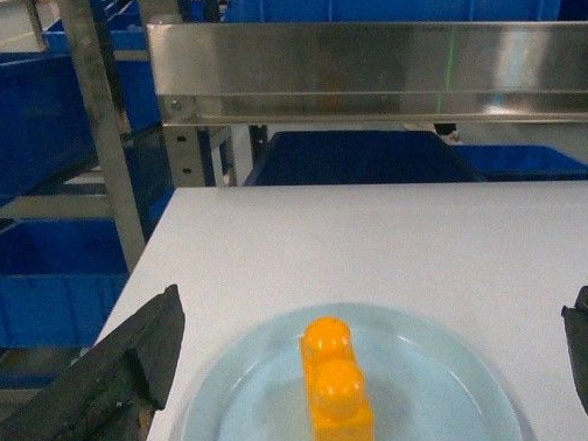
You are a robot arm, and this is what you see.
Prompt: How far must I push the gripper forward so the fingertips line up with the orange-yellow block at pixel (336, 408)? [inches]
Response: 3 inches.

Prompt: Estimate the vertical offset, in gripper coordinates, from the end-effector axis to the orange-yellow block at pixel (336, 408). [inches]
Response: The gripper should go 5 inches down.

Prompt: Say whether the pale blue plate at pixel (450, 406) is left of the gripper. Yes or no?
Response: no

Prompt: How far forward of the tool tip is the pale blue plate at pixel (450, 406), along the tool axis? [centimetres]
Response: The pale blue plate at pixel (450, 406): 11 centimetres.

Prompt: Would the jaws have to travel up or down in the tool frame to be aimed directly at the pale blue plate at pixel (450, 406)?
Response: It's down.

